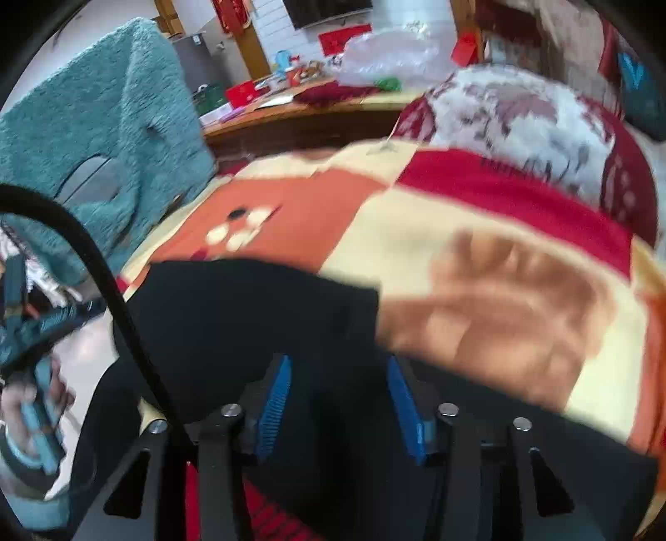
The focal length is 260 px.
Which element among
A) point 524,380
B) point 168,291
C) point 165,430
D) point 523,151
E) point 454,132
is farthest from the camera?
point 454,132

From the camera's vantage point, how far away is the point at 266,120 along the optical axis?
752mm

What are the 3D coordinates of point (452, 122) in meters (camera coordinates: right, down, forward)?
(0.191, -0.279, 0.315)

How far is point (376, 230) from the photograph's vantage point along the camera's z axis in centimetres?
21.9

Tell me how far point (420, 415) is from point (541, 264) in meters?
0.174

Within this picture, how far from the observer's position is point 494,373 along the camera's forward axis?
13.6 centimetres

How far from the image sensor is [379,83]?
527 millimetres

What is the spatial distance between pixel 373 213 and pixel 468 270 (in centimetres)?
9.8

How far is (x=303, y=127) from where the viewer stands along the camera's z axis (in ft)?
2.357

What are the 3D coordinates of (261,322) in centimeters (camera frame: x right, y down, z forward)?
(-5.1, 1.9, 17.3)

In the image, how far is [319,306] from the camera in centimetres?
17.2

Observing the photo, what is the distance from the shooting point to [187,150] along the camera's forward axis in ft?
1.137

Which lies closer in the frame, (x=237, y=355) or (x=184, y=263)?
(x=237, y=355)

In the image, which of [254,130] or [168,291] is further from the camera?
[254,130]

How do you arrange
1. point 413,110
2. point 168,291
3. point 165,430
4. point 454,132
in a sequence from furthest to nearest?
point 413,110
point 454,132
point 168,291
point 165,430

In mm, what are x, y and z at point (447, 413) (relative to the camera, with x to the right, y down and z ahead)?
(37, 39, 72)

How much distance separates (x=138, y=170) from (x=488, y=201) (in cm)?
53.0

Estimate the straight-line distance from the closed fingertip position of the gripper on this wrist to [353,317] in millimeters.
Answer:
43

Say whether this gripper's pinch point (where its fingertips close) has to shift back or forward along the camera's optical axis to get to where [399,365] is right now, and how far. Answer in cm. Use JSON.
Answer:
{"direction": "back", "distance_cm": 2.4}

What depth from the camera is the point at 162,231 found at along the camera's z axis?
35.9 cm

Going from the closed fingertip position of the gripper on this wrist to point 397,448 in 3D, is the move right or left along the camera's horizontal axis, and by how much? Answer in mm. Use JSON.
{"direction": "right", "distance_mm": 32}

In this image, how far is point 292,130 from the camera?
755mm

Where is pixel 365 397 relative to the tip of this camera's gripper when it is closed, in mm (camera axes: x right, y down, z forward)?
(16, 19, 3)

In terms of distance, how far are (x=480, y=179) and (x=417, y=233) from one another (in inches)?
4.83

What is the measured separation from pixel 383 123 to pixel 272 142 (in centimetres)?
48.3

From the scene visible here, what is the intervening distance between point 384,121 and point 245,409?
71.9cm

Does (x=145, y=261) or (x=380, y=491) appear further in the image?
(x=145, y=261)
